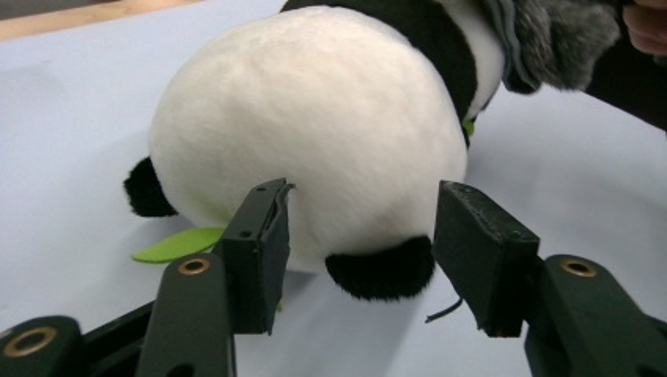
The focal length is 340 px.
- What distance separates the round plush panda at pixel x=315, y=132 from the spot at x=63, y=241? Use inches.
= 5.5
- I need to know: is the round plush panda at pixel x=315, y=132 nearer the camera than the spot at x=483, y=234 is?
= No
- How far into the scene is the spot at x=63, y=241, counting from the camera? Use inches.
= 6.5
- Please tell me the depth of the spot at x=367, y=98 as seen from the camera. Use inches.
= 5.0
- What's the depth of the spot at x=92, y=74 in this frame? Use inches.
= 9.6
